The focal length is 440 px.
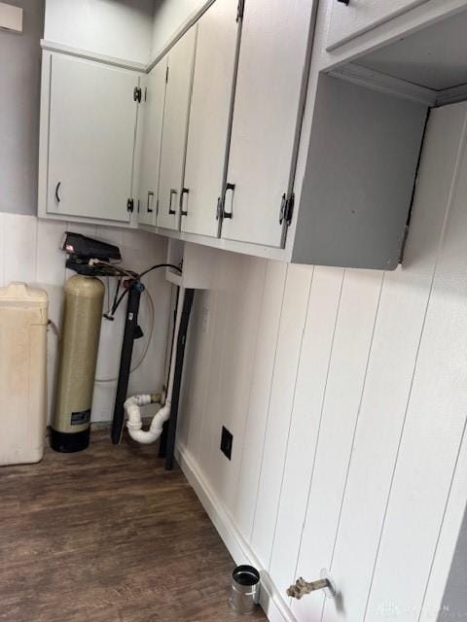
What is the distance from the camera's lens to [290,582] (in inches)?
61.3

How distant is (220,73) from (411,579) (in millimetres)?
1565

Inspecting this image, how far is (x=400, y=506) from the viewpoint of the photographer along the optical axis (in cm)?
113

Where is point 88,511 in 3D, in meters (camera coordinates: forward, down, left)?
(2.08, 0.94, 0.68)

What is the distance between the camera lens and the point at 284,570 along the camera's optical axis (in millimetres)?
1597

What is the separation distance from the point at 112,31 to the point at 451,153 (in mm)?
1960

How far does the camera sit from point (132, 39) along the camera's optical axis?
90.1 inches

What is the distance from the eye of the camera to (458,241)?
101 centimetres

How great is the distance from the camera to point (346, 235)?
1076 mm

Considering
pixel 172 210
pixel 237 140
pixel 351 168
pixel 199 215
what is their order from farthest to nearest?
pixel 172 210 → pixel 199 215 → pixel 237 140 → pixel 351 168

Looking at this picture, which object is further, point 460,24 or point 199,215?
point 199,215

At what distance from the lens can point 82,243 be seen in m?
2.44

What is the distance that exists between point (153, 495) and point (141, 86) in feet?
6.97

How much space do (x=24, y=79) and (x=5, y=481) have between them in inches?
82.1

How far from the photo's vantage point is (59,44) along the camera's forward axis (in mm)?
2154

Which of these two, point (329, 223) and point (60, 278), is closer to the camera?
point (329, 223)

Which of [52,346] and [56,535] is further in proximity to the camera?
[52,346]

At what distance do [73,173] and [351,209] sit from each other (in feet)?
5.69

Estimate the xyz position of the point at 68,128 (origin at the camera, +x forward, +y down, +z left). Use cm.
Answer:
(225, -93, 84)

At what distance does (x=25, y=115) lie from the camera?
7.77 ft

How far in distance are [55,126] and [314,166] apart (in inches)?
68.5

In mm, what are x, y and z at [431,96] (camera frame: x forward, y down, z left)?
(1059, -513, -473)

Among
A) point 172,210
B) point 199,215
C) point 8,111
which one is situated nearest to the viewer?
point 199,215
